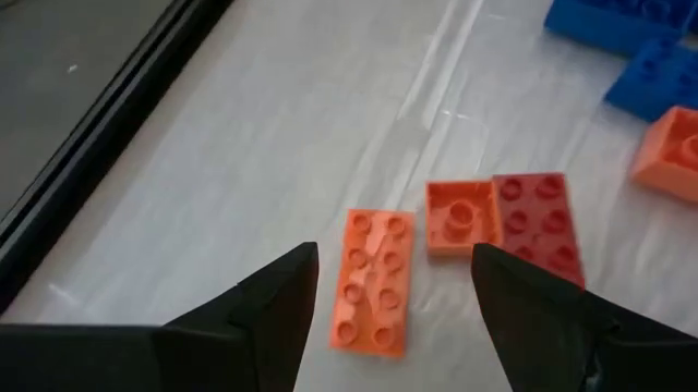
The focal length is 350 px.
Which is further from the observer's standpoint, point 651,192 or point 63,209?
point 63,209

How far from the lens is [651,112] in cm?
17.8

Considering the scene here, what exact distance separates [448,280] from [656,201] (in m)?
0.109

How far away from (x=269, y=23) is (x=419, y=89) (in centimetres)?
12.8

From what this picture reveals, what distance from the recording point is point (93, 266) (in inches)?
8.23

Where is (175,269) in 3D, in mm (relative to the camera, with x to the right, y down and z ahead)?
(-101, 40, 200)

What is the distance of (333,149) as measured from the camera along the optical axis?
0.695 ft

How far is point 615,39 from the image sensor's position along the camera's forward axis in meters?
0.192

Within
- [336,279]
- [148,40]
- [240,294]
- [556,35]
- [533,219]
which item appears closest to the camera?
[240,294]

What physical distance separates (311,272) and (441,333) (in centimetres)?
9.7

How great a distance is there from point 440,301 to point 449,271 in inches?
0.60

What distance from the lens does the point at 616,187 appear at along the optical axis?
17.7cm

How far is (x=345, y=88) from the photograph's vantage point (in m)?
0.227

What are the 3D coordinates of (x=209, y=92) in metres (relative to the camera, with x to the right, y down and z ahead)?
(-0.099, -0.075, 0.245)

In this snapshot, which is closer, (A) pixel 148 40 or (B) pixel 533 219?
(B) pixel 533 219

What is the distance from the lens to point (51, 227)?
0.217 metres

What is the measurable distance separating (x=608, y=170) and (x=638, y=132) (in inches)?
1.14

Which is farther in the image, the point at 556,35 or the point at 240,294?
the point at 556,35

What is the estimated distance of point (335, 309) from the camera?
0.512 ft

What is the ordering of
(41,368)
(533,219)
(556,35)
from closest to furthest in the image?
(41,368)
(533,219)
(556,35)

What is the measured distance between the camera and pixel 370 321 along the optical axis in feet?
0.498

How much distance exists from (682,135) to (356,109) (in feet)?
0.530

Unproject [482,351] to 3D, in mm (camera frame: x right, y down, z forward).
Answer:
(60, 69, 160)
